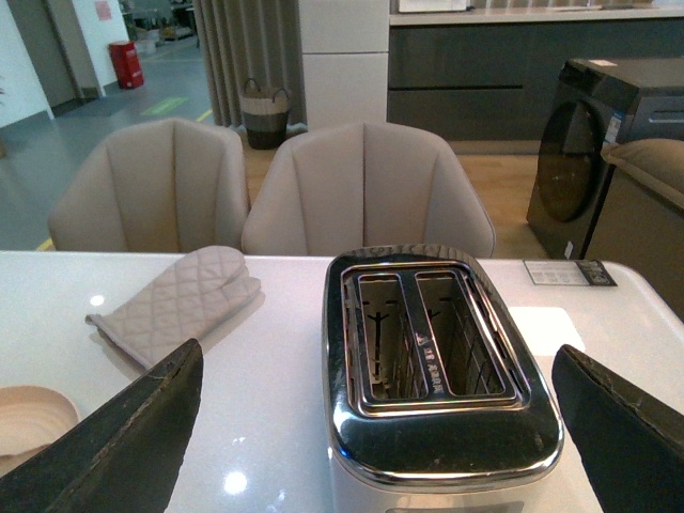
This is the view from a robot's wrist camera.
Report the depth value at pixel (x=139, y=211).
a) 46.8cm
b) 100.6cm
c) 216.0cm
b) 100.6cm

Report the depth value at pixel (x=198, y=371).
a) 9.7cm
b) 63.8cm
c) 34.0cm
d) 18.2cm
a) 9.7cm

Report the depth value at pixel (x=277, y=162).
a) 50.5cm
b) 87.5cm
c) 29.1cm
b) 87.5cm

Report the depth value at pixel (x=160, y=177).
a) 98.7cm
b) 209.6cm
a) 98.7cm

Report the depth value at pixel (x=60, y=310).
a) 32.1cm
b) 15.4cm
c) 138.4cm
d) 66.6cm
d) 66.6cm

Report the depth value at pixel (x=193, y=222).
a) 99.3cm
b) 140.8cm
a) 99.3cm

